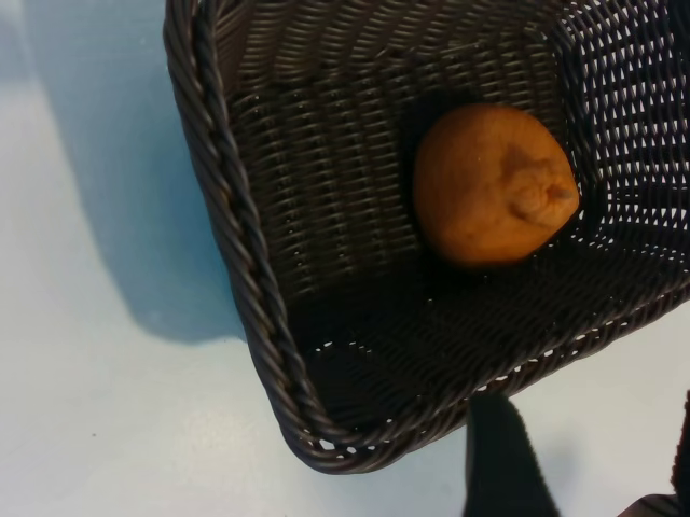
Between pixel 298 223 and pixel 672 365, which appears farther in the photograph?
pixel 672 365

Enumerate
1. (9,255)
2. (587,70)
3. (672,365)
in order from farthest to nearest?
(672,365) → (587,70) → (9,255)

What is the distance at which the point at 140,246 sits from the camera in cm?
27.8

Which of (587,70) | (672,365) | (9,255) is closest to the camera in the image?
(9,255)

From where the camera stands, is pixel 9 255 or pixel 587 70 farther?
pixel 587 70

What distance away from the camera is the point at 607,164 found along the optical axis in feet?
1.202

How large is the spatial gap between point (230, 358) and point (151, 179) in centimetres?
10.5

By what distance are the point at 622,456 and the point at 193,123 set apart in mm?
423

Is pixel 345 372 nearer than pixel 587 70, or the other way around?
pixel 345 372

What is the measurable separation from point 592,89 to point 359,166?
165 mm

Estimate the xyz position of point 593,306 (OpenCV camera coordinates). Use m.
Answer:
(0.129, 0.033, 0.300)

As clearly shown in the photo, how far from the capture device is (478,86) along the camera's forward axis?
1.119 ft

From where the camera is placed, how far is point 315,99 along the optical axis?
0.971 feet

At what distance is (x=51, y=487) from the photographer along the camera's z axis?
0.881 feet

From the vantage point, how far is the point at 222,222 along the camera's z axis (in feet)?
0.651

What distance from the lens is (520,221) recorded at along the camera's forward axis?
299 millimetres

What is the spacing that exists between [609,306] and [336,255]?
148mm

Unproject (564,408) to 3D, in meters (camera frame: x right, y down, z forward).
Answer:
(0.153, 0.119, 0.405)

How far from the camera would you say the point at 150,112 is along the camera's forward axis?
0.897 feet

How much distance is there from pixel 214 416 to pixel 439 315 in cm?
13.6

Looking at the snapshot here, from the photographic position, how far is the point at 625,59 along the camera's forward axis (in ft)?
1.122

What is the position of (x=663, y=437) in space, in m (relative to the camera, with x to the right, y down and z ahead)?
(0.260, 0.162, 0.470)

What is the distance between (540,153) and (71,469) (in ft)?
0.935
